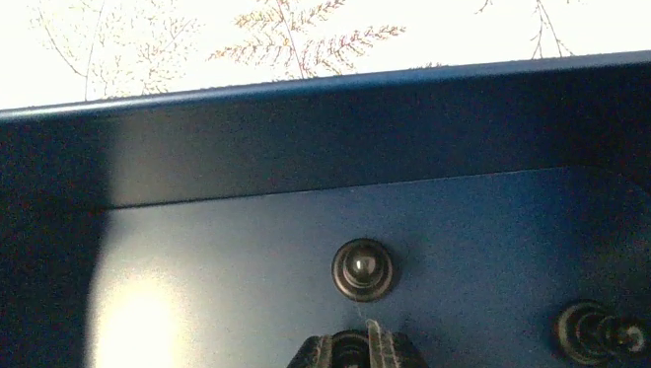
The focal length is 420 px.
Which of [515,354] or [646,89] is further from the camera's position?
[515,354]

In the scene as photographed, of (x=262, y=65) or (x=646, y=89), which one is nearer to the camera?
(x=646, y=89)

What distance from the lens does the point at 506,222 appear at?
10.9cm

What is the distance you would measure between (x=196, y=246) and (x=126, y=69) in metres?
0.062

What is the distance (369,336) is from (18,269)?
94 mm

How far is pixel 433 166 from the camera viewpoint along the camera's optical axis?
10.3cm

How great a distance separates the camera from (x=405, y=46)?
13.0 cm

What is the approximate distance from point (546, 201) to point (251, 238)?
80 mm

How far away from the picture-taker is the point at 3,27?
14.3 centimetres

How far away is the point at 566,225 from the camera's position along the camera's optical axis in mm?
107

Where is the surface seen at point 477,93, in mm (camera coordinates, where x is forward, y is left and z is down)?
(65, -24, -14)

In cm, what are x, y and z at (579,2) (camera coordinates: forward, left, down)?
(13.1, -8.0, -5.7)

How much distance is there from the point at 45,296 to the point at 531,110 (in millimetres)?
123

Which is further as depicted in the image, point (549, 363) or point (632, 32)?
point (632, 32)

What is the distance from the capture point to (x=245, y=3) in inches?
5.47

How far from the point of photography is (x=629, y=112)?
0.254ft

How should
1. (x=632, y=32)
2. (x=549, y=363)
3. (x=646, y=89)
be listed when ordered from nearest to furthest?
(x=646, y=89)
(x=549, y=363)
(x=632, y=32)

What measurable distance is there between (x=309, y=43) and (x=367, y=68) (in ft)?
0.065

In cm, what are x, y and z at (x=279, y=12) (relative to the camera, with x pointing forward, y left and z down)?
(13.7, 1.4, -5.4)

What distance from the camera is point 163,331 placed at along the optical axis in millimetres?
107

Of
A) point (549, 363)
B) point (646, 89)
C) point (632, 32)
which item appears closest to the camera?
point (646, 89)

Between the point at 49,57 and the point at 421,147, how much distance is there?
120mm

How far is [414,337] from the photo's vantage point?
0.102 m
